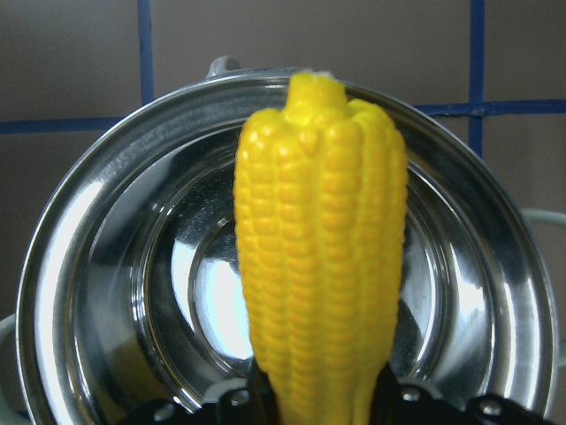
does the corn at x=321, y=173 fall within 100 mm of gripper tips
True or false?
True
